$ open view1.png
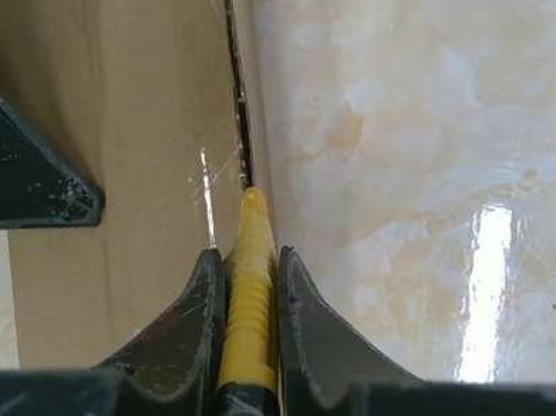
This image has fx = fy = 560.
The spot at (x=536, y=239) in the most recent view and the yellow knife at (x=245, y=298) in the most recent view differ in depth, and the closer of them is the yellow knife at (x=245, y=298) in the most recent view.
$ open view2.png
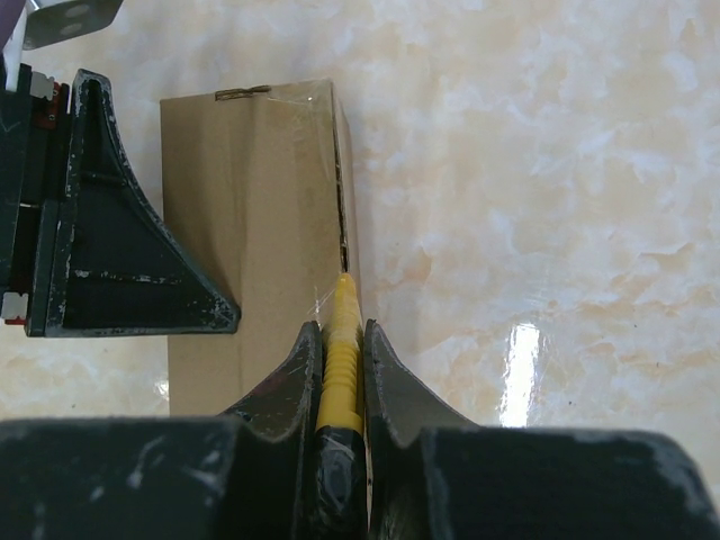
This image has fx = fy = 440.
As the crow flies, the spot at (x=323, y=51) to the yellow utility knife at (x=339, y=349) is 222 millimetres.
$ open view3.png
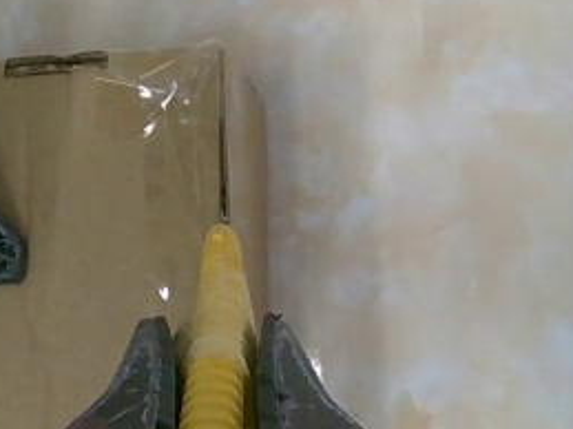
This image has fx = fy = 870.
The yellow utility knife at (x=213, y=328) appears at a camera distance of 136 millimetres.
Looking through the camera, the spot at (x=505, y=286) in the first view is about 233 millimetres away.
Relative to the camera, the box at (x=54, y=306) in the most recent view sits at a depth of 217 millimetres.
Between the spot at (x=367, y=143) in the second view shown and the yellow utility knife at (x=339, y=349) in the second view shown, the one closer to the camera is the yellow utility knife at (x=339, y=349) in the second view shown.
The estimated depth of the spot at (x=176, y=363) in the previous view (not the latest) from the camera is 219 millimetres.
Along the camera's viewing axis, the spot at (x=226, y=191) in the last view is 212 millimetres out.
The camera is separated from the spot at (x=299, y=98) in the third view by 269 millimetres.
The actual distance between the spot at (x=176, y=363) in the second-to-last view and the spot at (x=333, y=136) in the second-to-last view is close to 137 millimetres.
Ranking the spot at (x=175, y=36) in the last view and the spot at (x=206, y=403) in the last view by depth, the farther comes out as the spot at (x=175, y=36) in the last view.
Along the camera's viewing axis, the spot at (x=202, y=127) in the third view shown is 214 millimetres out.
